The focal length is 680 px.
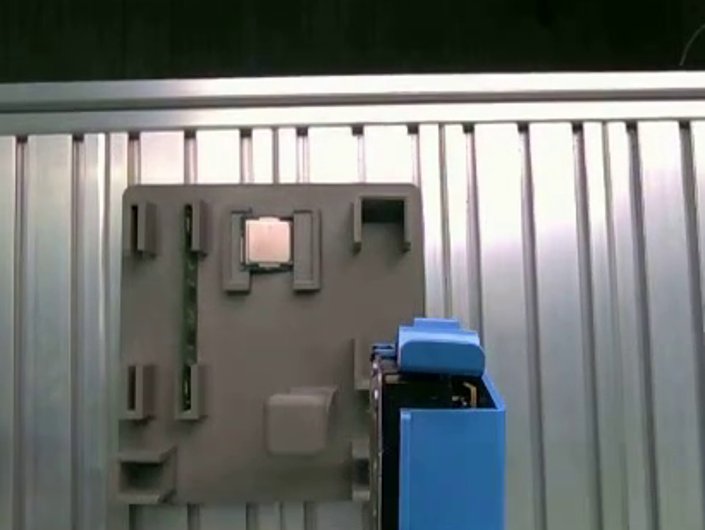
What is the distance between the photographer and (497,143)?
0.48 meters

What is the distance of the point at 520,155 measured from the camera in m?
0.49

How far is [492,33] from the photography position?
131.3 centimetres

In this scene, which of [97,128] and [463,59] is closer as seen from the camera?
[97,128]

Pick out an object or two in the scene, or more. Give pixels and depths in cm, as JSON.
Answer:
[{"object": "grey fixture block", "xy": [272, 336], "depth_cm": 46.4}, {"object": "disk", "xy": [446, 448], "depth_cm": 12.3}]

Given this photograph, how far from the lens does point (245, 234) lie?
460 millimetres

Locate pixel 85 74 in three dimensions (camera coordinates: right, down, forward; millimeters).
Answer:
(-501, -356, 1305)

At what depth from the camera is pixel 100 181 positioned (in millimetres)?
483

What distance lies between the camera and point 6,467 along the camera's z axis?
46.4 cm

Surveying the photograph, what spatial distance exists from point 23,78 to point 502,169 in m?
1.13

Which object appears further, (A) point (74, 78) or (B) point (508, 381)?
(A) point (74, 78)

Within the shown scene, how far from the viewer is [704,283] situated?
47.1 centimetres

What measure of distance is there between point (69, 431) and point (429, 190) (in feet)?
0.98

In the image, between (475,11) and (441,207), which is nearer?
(441,207)

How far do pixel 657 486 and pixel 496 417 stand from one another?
0.40 meters

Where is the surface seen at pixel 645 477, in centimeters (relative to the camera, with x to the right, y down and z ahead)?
(20.5, 14.8, 46.0)

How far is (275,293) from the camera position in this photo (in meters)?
0.47

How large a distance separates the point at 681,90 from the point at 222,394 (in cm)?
39.2
